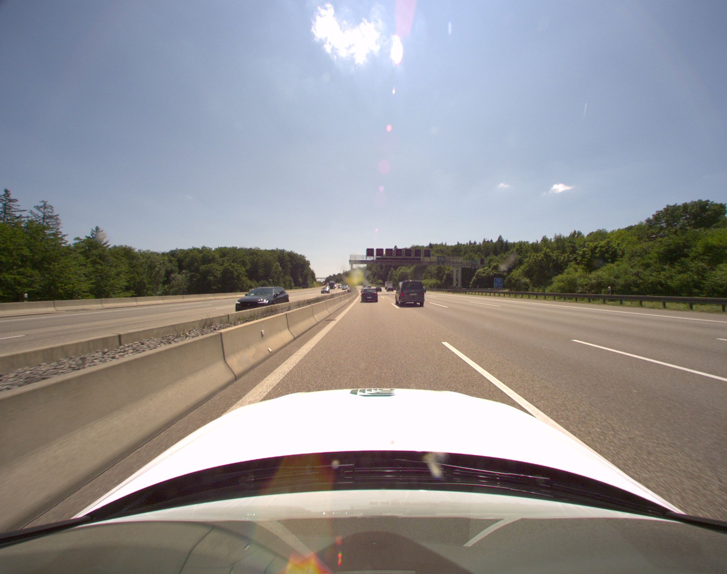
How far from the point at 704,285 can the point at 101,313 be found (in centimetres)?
4229

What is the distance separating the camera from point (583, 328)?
920 cm

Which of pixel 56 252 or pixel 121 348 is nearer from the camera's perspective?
pixel 121 348

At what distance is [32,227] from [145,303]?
1546 inches

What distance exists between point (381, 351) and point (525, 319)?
8.25 metres

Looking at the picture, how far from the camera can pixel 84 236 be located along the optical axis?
71901mm

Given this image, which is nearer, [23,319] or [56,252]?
[23,319]

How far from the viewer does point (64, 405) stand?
218 cm

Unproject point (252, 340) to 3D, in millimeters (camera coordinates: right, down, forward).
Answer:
(-2413, 1118, 5627)

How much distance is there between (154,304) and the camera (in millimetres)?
29137

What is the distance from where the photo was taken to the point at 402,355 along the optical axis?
6.00 metres

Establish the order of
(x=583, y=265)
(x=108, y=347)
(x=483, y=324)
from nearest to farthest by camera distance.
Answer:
1. (x=108, y=347)
2. (x=483, y=324)
3. (x=583, y=265)

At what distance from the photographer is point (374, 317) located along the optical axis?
44.0ft

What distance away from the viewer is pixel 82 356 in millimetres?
3838

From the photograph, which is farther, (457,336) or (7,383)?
(457,336)

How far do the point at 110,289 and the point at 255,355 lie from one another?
68.4 m

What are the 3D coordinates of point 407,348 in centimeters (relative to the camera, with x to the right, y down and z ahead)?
(96, 152, 664)

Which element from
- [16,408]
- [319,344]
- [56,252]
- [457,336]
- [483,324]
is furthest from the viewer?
[56,252]

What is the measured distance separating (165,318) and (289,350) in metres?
12.6

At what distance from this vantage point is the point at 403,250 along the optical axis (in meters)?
54.0

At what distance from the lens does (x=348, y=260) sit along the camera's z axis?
55284 mm

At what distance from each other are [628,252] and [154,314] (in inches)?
1619

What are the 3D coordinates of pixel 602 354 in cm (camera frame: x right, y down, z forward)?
(497, 145, 579)
